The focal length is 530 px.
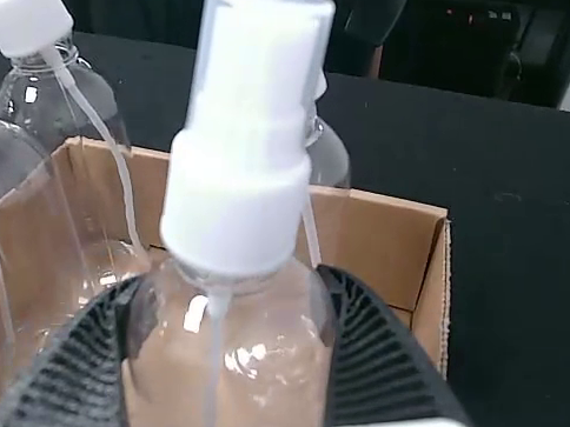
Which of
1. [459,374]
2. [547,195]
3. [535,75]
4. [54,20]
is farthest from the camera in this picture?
[535,75]

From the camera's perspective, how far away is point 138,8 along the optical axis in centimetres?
52.5

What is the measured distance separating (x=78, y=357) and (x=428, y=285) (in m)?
0.142

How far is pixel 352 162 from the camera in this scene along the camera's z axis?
0.922 ft

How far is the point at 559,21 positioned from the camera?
4.681 ft

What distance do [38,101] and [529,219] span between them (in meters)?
0.211

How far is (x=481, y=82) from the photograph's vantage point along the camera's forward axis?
1.566 metres

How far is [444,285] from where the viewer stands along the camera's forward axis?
6.71 inches

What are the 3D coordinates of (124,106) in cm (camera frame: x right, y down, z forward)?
(-9.7, -6.4, 31.4)

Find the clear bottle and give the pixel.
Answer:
(236,348)

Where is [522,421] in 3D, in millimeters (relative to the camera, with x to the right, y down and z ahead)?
(78, 68, 185)

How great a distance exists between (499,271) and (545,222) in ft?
0.132

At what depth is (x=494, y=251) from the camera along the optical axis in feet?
0.780

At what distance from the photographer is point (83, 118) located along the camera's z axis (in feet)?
0.555

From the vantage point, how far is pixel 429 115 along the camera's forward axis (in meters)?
0.313

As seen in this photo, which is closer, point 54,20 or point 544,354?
point 54,20

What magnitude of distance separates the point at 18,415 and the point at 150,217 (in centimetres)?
16.3

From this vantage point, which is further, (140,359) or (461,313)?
(461,313)
